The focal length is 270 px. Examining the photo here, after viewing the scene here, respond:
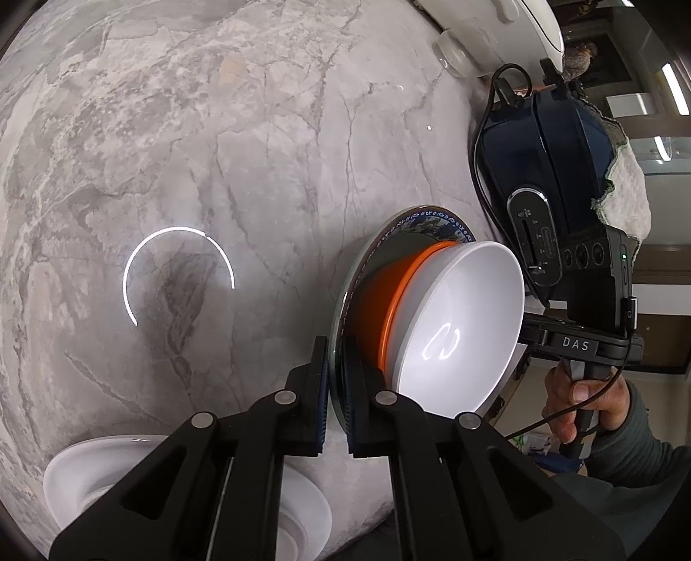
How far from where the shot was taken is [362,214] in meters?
0.19

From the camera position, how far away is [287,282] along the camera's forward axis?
15.7 centimetres

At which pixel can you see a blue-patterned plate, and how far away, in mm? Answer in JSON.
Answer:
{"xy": [426, 216], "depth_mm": 148}

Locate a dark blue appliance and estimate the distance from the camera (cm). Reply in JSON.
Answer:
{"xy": [550, 171], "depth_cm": 20.8}

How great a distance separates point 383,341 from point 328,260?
80 mm

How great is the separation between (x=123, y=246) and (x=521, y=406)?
281.0 cm

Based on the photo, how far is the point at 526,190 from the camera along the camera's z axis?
0.796 ft

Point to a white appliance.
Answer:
(490,24)

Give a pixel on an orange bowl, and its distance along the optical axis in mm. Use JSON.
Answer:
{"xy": [381, 302], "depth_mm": 117}

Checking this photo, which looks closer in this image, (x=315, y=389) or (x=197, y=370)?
(x=315, y=389)

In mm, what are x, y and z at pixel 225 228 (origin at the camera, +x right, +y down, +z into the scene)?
(-65, -29, 135)

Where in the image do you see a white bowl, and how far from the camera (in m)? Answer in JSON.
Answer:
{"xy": [463, 320], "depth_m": 0.165}

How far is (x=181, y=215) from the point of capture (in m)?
0.12

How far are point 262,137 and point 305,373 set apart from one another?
5.38 inches

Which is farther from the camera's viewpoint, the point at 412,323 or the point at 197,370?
the point at 197,370

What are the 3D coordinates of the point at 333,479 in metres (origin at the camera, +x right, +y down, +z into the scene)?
(-0.009, 0.165, 0.178)

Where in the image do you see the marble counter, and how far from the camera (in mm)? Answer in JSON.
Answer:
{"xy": [216, 128], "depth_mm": 127}

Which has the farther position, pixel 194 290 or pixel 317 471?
pixel 317 471

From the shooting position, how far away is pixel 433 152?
235 mm

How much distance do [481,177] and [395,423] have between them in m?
0.32

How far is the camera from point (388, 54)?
20.6 centimetres

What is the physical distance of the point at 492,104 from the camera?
0.25m

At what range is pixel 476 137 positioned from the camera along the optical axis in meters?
0.26
